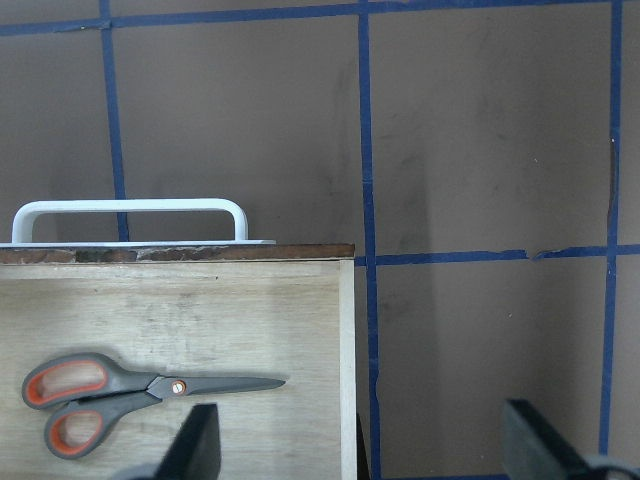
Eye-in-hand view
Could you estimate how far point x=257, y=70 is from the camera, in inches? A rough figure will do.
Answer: Approximately 17 in
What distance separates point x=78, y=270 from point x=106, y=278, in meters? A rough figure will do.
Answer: Approximately 0.05 m
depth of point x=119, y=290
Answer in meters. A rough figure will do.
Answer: Approximately 0.37 m
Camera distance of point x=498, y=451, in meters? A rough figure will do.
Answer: Approximately 0.49 m
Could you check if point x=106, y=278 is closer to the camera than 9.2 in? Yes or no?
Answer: No
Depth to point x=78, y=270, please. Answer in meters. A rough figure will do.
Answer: Approximately 0.32 m
